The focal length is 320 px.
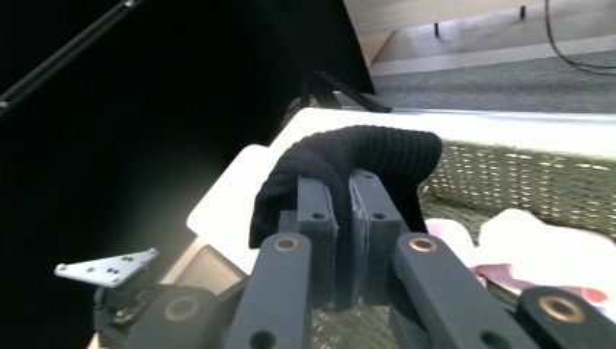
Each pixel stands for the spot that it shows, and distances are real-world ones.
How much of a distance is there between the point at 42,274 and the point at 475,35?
220.2 cm

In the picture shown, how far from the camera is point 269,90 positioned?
167.2cm

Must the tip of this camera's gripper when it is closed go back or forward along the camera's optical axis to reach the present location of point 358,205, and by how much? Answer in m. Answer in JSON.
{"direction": "back", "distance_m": 0.021}

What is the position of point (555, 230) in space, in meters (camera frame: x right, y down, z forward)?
(0.249, 0.057, 0.313)

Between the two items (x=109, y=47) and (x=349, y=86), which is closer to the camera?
(x=109, y=47)

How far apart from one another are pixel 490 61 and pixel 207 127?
1363 millimetres

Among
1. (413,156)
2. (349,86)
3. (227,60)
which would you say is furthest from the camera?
(349,86)

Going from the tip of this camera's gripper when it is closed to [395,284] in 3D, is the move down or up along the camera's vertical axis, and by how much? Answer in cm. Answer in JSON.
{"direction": "down", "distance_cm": 2.0}

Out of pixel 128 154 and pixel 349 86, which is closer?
pixel 128 154

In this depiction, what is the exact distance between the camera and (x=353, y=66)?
59.27 inches

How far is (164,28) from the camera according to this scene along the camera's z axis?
1.277m

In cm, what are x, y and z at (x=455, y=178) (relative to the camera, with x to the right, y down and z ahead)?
(17.6, 0.6, 37.3)

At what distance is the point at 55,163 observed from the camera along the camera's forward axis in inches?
43.68

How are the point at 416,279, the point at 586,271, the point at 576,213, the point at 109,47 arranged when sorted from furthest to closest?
the point at 109,47, the point at 576,213, the point at 586,271, the point at 416,279

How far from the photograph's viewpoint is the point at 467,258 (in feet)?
1.125

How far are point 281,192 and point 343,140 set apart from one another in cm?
3.2

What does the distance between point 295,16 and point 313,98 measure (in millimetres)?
471

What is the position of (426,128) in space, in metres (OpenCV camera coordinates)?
(0.195, -0.073, 0.517)

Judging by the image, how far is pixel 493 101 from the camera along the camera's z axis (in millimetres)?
1321

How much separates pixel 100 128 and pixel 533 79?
1.721m

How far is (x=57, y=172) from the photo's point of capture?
1116 millimetres

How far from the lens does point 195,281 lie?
575 mm

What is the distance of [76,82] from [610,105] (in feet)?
6.030

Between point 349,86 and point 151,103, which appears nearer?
point 151,103

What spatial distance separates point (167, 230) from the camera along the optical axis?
4.680 feet

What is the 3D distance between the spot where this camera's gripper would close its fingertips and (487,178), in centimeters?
29.4

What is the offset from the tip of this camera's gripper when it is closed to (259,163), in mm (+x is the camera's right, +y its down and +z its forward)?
(-104, -26, 511)
